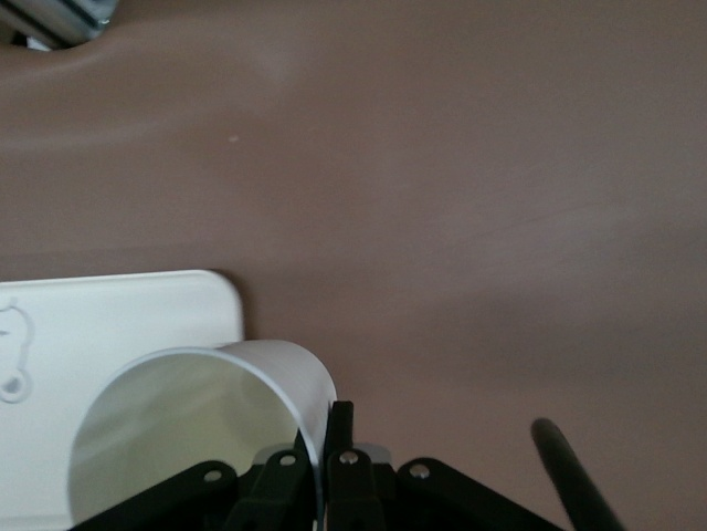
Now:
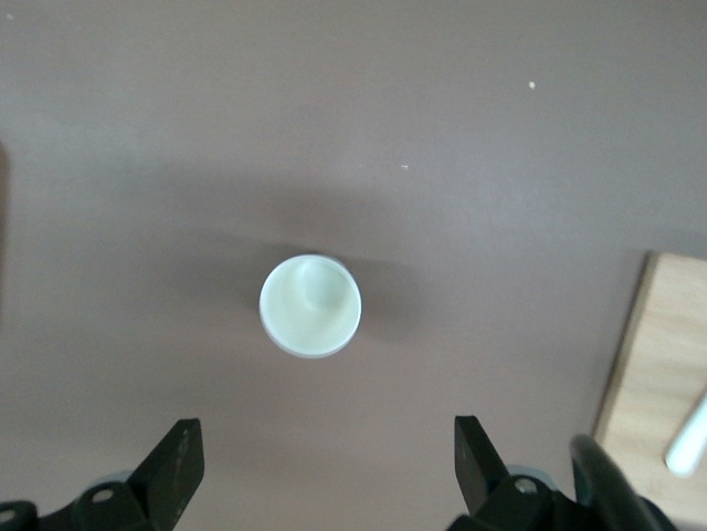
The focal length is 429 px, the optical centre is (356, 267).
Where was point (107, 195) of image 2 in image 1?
[380, 301]
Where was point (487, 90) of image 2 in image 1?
out of view
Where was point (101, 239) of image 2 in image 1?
[381, 355]
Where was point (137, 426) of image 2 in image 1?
out of view
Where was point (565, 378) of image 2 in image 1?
out of view
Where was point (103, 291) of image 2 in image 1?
[396, 416]
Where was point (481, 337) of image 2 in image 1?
out of view
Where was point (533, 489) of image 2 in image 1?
on the gripper
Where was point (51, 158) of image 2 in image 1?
[305, 278]
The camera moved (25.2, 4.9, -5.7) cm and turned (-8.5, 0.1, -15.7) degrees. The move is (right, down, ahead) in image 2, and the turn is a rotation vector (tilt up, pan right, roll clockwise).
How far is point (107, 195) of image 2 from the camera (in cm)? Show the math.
Same point in image 1: (380, 301)
Lens distortion: small
Without the rotation = (380, 301) rotated by (8.5, -0.1, 15.7) degrees = (378, 243)
Parallax in x = 378 - 107 = 271 px
Pixels from centre = 378 - 356 = 22 px
Depth = (focal length * move right - pixels from centre * move ahead) / parallax = (429 * 25.2 - 22 * (-5.7)) / 271 = (10810.8 - (-125.4)) / 271 = 10936.2 / 271 = 40.4 cm
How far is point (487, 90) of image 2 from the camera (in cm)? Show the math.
Same point in image 1: out of view, so can't triangulate
Depth ~ 36.4 cm
